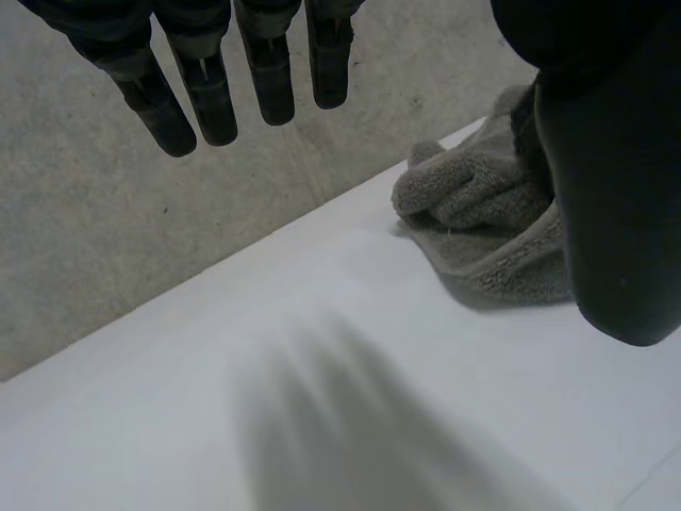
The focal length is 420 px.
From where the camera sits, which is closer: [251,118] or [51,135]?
[51,135]

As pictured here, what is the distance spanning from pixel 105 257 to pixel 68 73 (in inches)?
8.93

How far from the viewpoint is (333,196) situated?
0.66 m

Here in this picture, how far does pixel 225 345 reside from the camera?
370 millimetres

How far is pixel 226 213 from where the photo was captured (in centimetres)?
60.2

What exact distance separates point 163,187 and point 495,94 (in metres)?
0.57

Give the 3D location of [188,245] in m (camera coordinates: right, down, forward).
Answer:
(-0.217, -0.019, 0.592)

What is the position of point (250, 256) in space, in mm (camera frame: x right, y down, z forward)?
(-125, -4, 574)

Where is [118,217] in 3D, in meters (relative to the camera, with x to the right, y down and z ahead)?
(-0.295, -0.055, 0.550)

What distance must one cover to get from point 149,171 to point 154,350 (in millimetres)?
254

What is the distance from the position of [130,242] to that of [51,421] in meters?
0.25

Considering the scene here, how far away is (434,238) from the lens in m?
0.35

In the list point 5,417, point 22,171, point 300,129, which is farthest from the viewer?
point 300,129

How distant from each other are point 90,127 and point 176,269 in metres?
0.21

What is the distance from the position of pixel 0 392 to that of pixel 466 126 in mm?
777

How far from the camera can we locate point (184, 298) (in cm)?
52.9

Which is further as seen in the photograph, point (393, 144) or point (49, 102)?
point (393, 144)

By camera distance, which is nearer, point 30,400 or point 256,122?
point 30,400

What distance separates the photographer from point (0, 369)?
1.764ft

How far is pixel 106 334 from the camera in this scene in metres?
0.53

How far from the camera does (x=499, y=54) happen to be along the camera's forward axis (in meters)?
0.72

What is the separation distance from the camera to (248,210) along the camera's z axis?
24.15 inches

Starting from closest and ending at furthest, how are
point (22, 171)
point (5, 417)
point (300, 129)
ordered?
point (5, 417) → point (22, 171) → point (300, 129)
